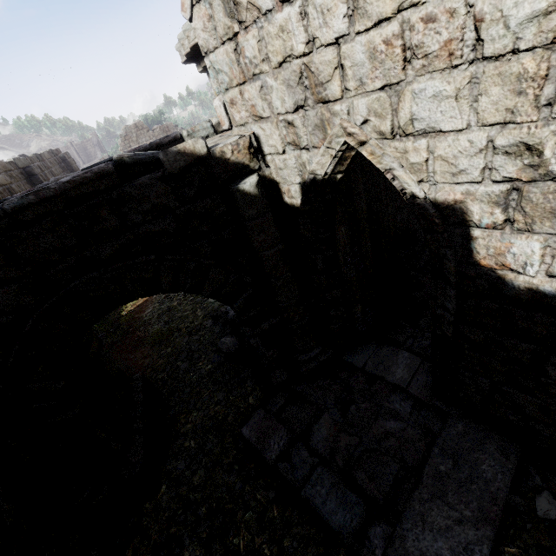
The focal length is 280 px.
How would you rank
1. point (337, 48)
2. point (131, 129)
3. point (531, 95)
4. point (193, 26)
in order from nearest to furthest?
point (531, 95)
point (337, 48)
point (193, 26)
point (131, 129)

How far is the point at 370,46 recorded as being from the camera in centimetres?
223

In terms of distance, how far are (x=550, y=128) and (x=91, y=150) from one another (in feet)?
255

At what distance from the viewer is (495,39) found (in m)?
1.75

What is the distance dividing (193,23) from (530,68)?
347cm

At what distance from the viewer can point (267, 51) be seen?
2.86 meters

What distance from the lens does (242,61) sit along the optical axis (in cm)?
313

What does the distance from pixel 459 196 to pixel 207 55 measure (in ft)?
11.0

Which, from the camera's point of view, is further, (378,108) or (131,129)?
(131,129)

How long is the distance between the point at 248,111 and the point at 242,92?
0.21m

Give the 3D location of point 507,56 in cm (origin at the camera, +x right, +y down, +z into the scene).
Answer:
(145, -141, 176)

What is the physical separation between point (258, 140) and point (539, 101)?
281cm

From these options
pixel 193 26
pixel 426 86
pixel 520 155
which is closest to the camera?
pixel 520 155

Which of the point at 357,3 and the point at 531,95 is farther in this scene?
the point at 357,3

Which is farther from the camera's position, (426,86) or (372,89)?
(372,89)

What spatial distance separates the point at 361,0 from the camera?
2094 mm

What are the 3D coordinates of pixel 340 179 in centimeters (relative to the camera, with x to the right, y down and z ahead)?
(78, -122, 343)

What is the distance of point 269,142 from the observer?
3588 mm

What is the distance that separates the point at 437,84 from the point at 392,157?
62cm

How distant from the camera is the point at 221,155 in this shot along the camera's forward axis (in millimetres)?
3523

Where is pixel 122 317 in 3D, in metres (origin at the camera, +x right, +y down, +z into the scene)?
(-6.32, 1.61, 11.34)

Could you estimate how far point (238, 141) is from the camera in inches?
139

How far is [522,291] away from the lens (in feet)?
8.32
